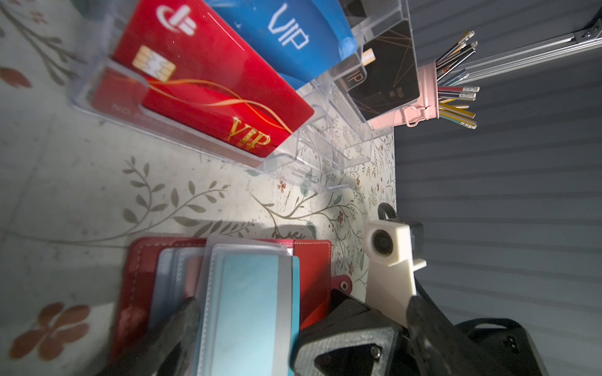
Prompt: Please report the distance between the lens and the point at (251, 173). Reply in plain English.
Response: 0.148 meters.

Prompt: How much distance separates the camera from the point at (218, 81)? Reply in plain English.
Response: That's 0.089 meters.

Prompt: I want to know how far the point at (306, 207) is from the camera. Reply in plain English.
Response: The point at (306, 207) sits about 0.206 meters away.

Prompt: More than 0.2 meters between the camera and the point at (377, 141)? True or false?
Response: true

